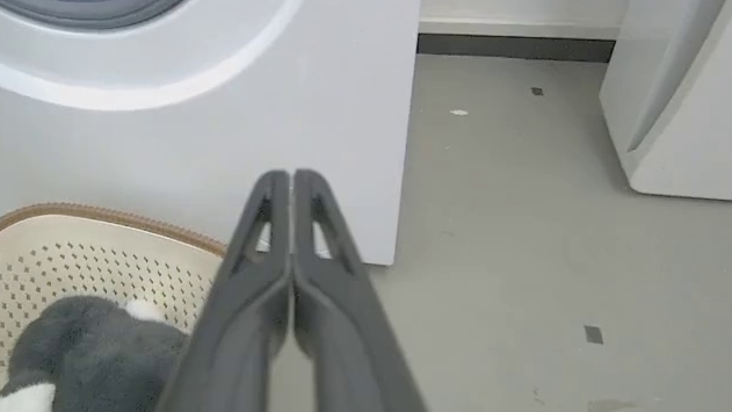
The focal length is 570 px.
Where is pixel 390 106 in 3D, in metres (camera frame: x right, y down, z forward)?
(0.020, -0.088, 0.504)

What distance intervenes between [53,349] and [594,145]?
2.463 ft

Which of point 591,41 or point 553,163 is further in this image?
point 591,41

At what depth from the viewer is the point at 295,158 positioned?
548 mm

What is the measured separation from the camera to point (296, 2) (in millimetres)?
439

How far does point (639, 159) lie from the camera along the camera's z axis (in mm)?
754

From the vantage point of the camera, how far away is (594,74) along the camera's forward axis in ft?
3.304

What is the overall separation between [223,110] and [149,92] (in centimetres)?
8.0

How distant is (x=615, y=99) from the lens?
2.747 feet

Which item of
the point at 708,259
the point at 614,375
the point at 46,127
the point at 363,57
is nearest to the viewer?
the point at 363,57

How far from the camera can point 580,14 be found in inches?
37.72

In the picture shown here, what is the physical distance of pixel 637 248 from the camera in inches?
29.14

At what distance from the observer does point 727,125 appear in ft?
2.251

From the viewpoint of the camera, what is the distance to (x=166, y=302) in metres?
0.598

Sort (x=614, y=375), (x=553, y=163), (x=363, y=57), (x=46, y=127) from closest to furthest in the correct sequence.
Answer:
1. (x=363, y=57)
2. (x=46, y=127)
3. (x=614, y=375)
4. (x=553, y=163)

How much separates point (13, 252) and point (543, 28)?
85.8 cm

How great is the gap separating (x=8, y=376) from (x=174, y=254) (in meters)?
0.186

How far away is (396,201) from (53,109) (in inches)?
14.20

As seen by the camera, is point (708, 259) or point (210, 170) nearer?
point (210, 170)

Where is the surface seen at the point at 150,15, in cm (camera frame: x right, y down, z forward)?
(-19.0, -16.9, 47.2)

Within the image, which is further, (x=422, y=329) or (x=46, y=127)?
(x=422, y=329)

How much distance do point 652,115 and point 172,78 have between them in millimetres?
574

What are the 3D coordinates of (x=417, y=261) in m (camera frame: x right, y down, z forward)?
(0.059, 0.066, 0.713)
